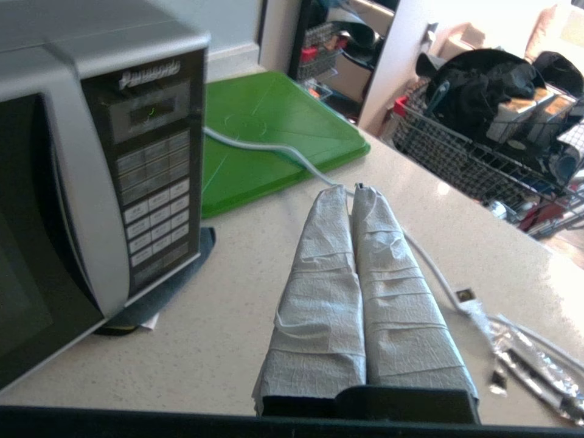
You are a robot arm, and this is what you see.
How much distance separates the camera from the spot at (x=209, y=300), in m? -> 0.493 metres.
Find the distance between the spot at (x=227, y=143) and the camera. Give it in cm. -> 70.7 centimetres.
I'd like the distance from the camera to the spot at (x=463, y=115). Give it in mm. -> 1277 millimetres.
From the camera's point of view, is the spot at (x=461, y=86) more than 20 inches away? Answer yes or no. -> Yes.
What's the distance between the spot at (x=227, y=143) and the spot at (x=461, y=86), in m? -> 0.927 metres.
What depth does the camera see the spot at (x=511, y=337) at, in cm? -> 55.2 centimetres.
